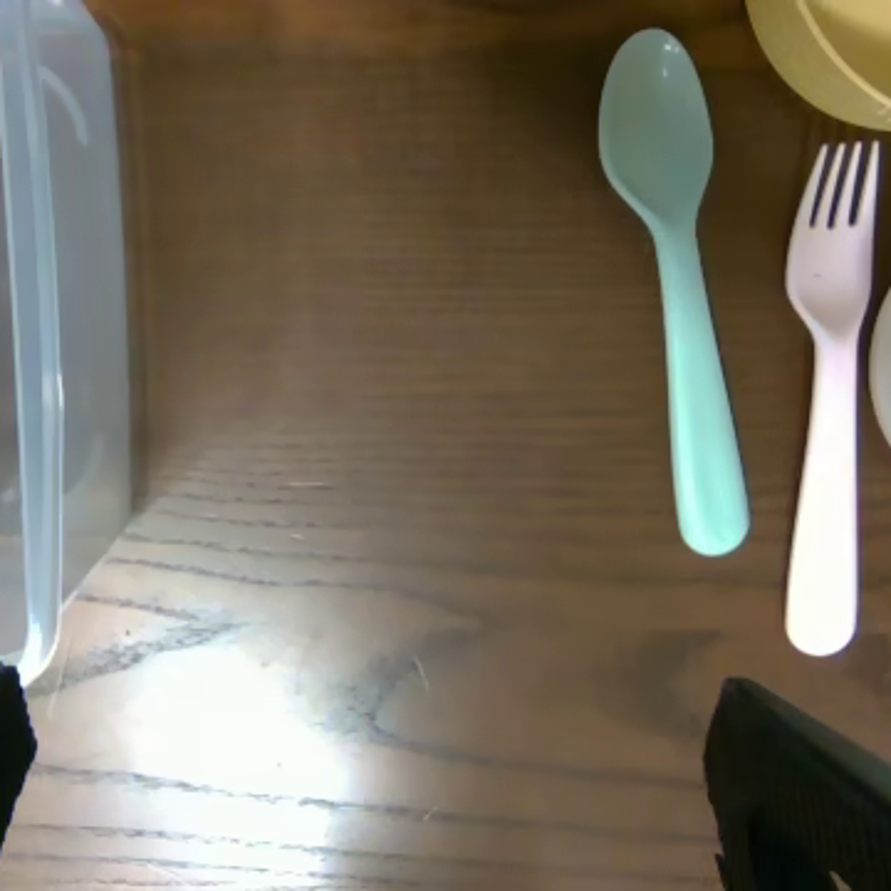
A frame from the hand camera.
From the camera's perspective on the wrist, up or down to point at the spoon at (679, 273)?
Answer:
Up.
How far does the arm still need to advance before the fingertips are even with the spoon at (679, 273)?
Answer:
174 mm.
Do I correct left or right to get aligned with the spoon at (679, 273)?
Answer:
Right.
